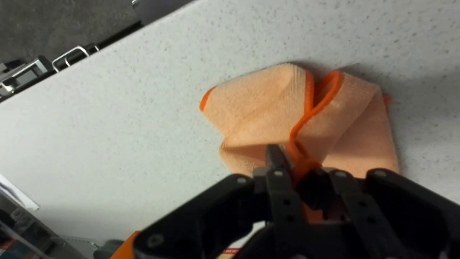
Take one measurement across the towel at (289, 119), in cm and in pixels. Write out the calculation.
Real span ≈ 15.9 cm
Endpoints: (206, 117), (388, 122)
Apparent span = sqrt((388 - 206)^2 + (122 - 117)^2) = 182 px
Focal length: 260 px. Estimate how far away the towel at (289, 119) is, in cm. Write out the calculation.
Depth = focal length * real span / apparent span = 260 * 15.9 / 182 = 22.7 cm
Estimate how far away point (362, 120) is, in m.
0.20
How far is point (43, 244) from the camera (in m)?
1.02
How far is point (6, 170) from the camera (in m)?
0.60
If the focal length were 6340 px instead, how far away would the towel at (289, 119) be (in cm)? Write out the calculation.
Depth = focal length * real span / apparent span = 6340 * 15.9 / 182 = 553.9 cm
